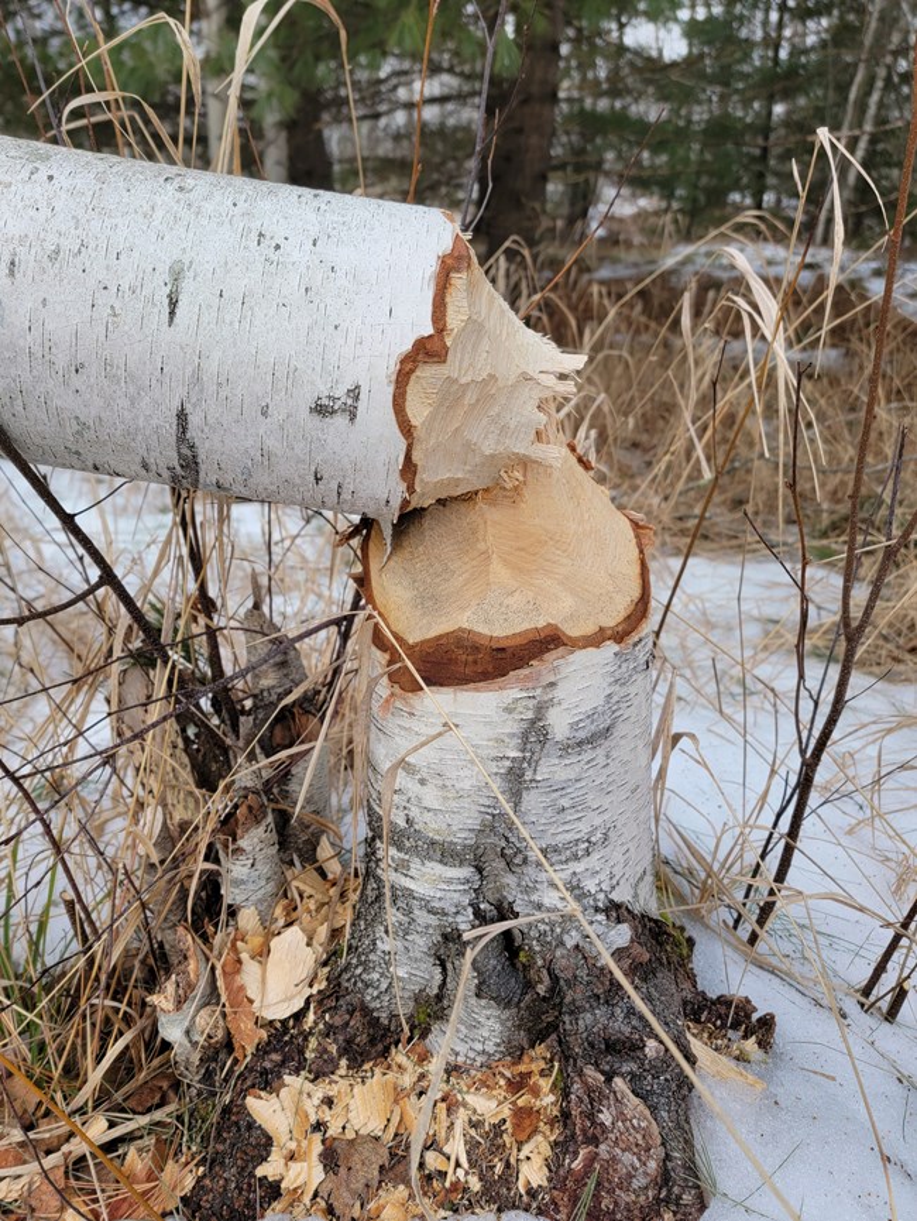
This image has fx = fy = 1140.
To fit around the gnawed tree stump seen at (x=570, y=789), the fingers should spread 7.6 inches.
In the real world, the longest dimension of the gnawed tree stump seen at (x=570, y=789) is about 19.4 inches.
The gnawed tree stump seen at (x=570, y=789) appears at a camera distance of 30.1 inches.
Looking through the camera, the wood chip seen at (x=280, y=976) is about 34.3 inches away.
